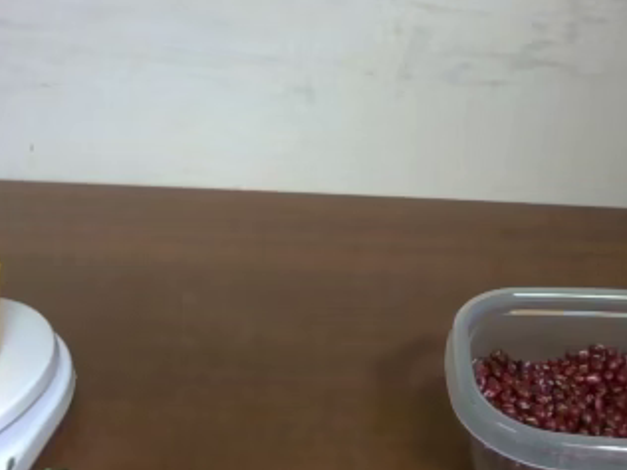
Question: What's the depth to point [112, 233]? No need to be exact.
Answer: Maybe 0.57 meters.

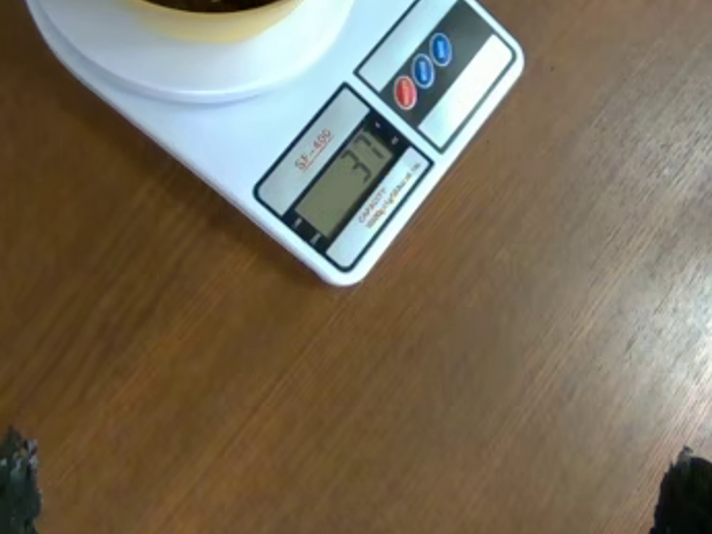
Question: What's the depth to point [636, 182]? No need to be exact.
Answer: Maybe 0.35 meters.

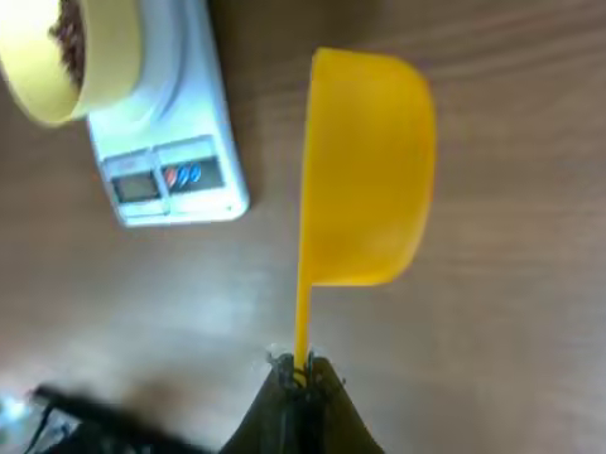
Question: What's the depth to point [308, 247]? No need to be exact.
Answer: Maybe 0.09 meters.

